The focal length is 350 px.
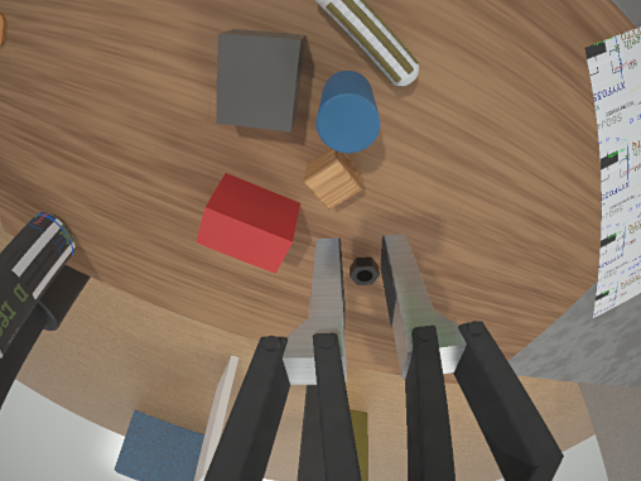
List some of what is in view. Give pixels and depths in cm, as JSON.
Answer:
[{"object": "can", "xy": [14, 284], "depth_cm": 19.2}, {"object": "screwdriver", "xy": [346, 11], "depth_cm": 13.4}, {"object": "nut", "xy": [366, 275], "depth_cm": 25.8}, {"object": "block", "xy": [333, 178], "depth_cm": 18.5}, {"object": "cylinder", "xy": [347, 112], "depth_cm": 13.5}]

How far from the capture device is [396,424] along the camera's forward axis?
202.8 cm

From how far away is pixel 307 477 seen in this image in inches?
49.84

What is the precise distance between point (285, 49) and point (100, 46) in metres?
0.126

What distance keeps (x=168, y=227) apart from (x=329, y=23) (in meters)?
0.185

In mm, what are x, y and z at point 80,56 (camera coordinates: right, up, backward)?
(-157, 114, -162)

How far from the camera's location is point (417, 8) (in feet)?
0.468

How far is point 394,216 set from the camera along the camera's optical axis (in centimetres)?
22.7

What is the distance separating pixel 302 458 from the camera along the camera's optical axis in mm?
1326

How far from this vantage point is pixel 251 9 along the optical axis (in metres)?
0.148

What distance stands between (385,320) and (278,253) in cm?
14.3

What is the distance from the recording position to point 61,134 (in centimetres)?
19.9

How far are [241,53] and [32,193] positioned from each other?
250mm

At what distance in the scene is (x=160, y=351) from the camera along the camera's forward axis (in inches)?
63.46

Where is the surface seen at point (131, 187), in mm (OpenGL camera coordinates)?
(-138, 36, -225)
